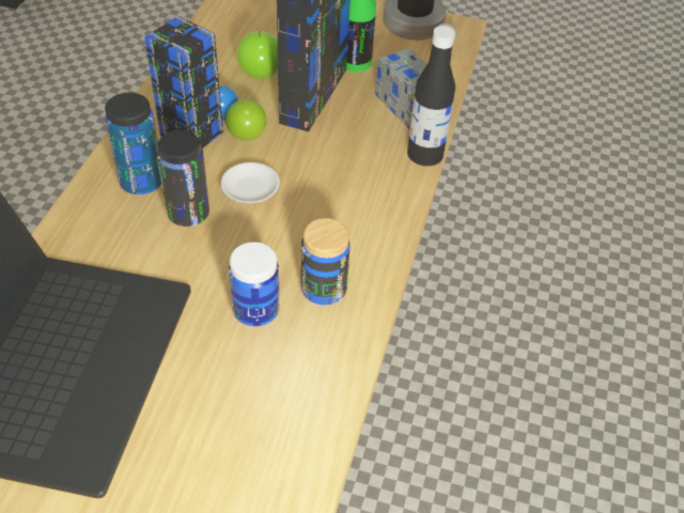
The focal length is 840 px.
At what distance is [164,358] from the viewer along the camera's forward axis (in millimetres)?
1084

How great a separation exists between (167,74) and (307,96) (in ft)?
0.724

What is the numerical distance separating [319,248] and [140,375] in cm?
27.2

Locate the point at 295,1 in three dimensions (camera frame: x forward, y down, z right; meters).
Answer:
(1.209, -0.366, -0.067)

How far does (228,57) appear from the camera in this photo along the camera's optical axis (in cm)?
150.8

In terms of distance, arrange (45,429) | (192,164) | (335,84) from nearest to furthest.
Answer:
1. (45,429)
2. (192,164)
3. (335,84)

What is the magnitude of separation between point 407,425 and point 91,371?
1090mm

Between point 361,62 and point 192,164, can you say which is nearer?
point 192,164

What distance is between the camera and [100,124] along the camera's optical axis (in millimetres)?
2662

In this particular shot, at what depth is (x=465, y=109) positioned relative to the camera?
2792 millimetres

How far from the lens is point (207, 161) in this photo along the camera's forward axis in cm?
132.7

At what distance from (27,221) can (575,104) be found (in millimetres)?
1789

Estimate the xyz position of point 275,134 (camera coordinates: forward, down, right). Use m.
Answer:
(1.378, -0.200, -0.109)

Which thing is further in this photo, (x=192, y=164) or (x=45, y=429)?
(x=192, y=164)

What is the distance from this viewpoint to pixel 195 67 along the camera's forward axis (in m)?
1.230

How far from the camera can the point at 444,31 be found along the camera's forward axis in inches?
46.81

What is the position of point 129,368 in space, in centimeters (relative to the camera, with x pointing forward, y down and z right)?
(105.8, 14.0, -26.5)

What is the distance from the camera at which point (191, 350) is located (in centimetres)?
109.4

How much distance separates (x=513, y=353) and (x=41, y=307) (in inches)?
53.01

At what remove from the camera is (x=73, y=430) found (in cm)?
99.9

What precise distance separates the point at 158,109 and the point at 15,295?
0.373 metres

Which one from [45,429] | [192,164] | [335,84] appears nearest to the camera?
[45,429]
